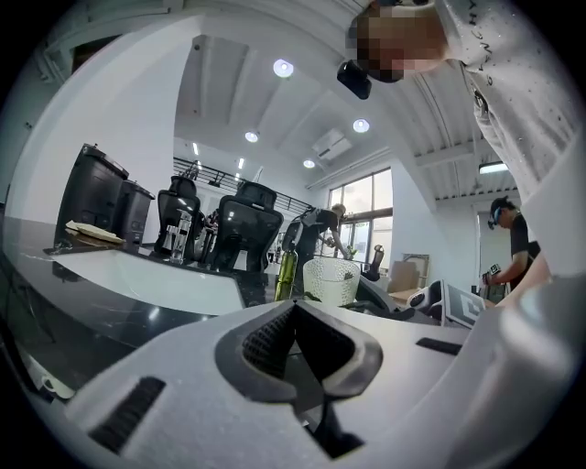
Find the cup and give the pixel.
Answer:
(331, 281)

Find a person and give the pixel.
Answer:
[513,248]

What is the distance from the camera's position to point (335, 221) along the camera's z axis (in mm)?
1415

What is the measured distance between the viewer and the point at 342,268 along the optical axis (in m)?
0.191
